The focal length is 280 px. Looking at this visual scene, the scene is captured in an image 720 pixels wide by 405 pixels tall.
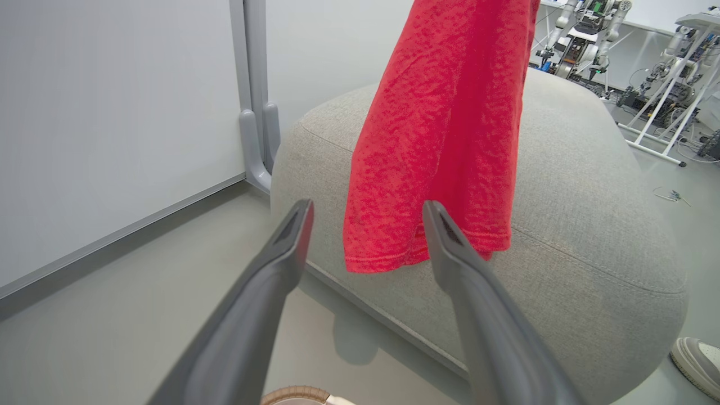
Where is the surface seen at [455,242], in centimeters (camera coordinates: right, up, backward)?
(3.1, -1.6, -8.7)

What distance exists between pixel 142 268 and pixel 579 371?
0.710m

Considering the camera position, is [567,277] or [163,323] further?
[163,323]

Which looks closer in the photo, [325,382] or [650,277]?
[650,277]

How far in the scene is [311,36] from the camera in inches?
26.88

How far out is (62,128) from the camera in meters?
0.366

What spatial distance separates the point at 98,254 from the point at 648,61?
3.876 metres

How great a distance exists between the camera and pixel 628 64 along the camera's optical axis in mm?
2440

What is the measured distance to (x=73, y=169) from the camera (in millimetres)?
398

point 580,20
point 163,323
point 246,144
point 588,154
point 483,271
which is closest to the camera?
point 483,271

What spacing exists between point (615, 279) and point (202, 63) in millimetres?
674

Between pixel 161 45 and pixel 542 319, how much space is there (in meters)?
0.650

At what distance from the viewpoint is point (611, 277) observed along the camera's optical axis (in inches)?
10.22

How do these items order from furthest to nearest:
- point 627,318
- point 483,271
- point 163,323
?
point 163,323, point 627,318, point 483,271

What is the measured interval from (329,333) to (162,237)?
42.2 cm

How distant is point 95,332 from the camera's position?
0.422 m

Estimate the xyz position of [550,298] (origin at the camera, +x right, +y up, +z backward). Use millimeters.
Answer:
(196, -108, -274)

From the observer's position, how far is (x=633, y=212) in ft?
0.966

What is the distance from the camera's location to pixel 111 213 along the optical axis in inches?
18.62

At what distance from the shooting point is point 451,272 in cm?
8.2

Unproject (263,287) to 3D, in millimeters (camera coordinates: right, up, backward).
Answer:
(-25, -24, -69)

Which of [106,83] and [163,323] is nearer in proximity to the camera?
[106,83]

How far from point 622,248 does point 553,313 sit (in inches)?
3.77
